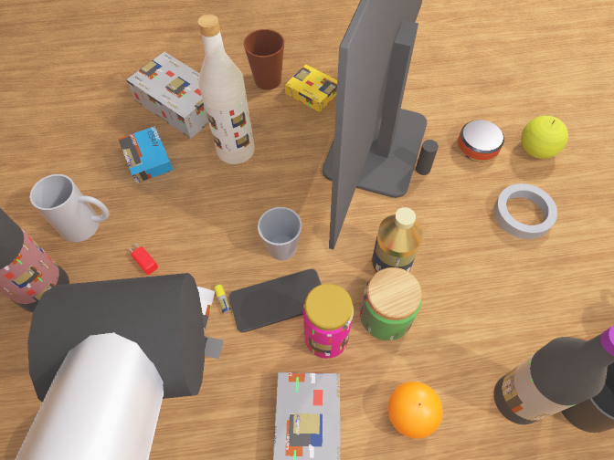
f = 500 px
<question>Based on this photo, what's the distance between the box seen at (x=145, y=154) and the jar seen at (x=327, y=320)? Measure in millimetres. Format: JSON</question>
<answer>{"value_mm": 523}</answer>
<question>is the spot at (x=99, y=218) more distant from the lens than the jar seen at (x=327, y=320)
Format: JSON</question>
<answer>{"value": true}</answer>
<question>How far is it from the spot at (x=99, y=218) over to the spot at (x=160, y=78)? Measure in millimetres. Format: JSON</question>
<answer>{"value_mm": 323}</answer>
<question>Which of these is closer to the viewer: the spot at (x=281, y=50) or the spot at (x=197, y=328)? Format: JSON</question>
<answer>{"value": "spot at (x=197, y=328)"}</answer>
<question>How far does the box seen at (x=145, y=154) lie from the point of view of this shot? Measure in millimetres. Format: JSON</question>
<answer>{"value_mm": 969}</answer>
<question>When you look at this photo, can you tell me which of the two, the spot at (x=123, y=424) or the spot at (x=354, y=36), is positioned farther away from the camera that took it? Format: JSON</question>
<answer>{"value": "spot at (x=354, y=36)"}</answer>
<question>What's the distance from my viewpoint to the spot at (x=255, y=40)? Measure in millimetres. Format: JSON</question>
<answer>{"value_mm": 1048}</answer>
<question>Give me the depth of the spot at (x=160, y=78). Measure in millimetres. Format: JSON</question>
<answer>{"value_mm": 1024}</answer>
